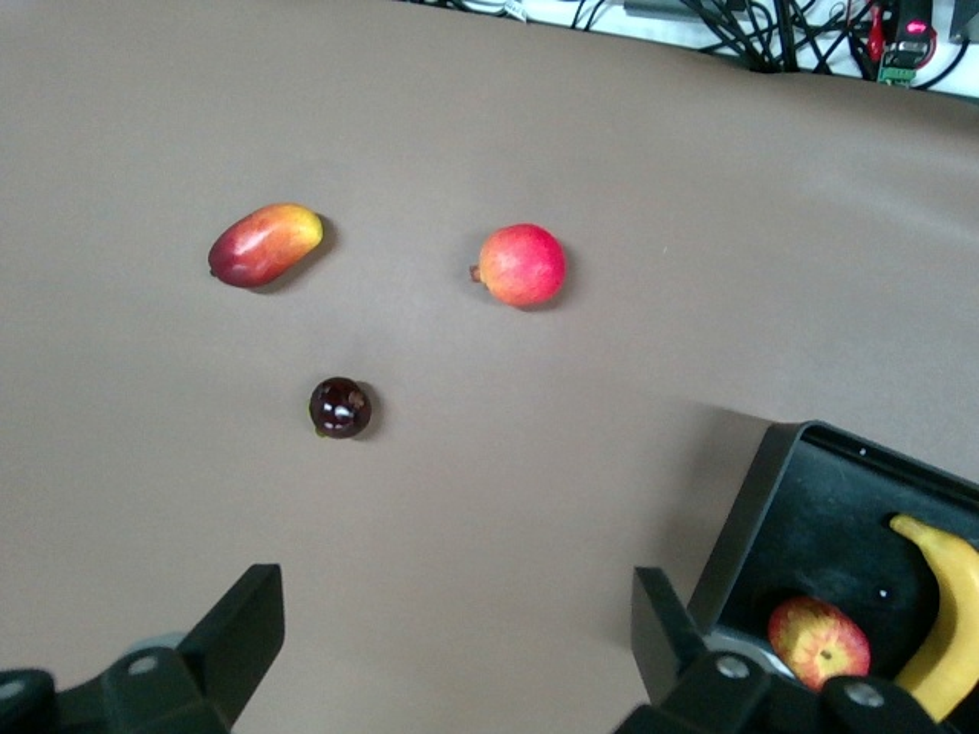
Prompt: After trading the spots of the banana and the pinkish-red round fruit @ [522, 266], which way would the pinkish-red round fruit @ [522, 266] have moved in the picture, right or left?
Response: right

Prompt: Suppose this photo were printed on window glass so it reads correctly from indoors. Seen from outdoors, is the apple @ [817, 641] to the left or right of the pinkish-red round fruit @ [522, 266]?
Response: left

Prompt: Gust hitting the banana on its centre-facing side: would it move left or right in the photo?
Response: right

